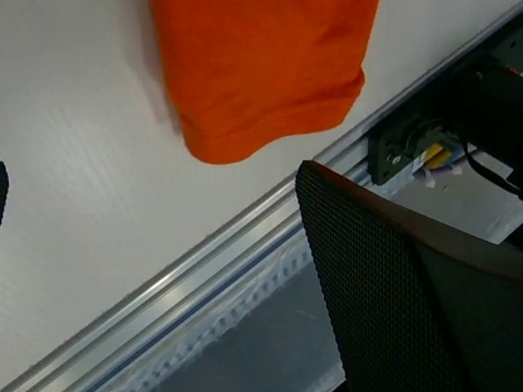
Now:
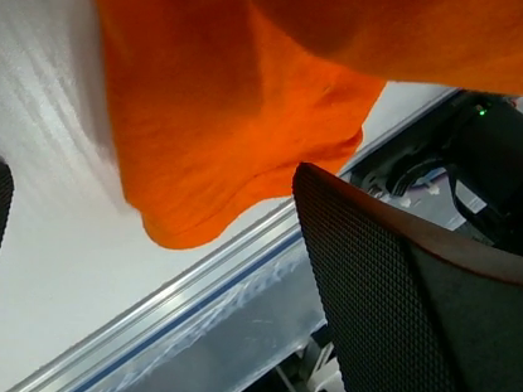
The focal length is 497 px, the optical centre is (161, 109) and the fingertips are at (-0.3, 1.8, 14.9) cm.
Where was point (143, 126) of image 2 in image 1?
[181, 23]
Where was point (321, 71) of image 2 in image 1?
[319, 5]
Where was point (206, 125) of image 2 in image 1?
[229, 31]
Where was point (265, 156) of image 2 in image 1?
[282, 90]
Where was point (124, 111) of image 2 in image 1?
[164, 11]
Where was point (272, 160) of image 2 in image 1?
[288, 95]
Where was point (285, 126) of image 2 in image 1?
[295, 60]
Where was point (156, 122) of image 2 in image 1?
[191, 21]
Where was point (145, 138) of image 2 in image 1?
[182, 33]
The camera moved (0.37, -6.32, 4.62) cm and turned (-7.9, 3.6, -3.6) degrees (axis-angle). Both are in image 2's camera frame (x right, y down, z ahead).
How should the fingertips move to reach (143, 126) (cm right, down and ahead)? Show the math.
Match in image 1: (181, 23)
Lens distortion: small
With the camera's turn undone = (181, 23) rotated by (7.9, -3.6, 3.6) degrees = (158, -49)
Shift in y = -49 - 126 = -175 px
Pixels from centre = -49 - 109 = -158 px
Depth = (focal length × move down - pixels from centre × move ahead) / shift = (497 × (-6.32) - (-158) × 4.62) / (-175) = (-3141.04 - (-729.96)) / (-175) = -2411.08 / (-175) = 13.8 cm
Right of the camera = (x - centre x) × depth / focal length = (143 - 161) × 13.8 / 497 = -0.5 cm
Down from the camera = (y - centre y) × depth / focal length = (126 - 109) × 13.8 / 497 = 0.5 cm
Offset = (right, down, depth) - fingertips = (-0.5, 0.5, 13.8) - (-0.3, 1.8, 14.9) = (-0.2, -1.3, -1.1) cm
Between the fingers? maybe
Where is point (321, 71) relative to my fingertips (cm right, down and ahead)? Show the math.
Match in image 1: (319, 5)
Lens distortion: small
With the camera's turn undone = (319, 5) rotated by (7.9, -3.6, 3.6) degrees = (299, -57)
Shift in y = -57 - 71 = -128 px
Pixels from centre = -57 - 109 = -166 px
Depth = (focal length × move down - pixels from centre × move ahead) / shift = (497 × (-6.32) - (-166) × 4.62) / (-128) = (-3141.04 - (-766.92)) / (-128) = -2374.12 / (-128) = 18.5 cm
Right of the camera = (x - centre x) × depth / focal length = (321 - 161) × 18.5 / 497 = 6.0 cm
Down from the camera = (y - centre y) × depth / focal length = (71 - 109) × 18.5 / 497 = -1.4 cm
Offset = (right, down, depth) - fingertips = (6.0, -1.4, 18.5) - (-0.3, 1.8, 14.9) = (6.3, -3.2, 3.6) cm
Between the fingers? no
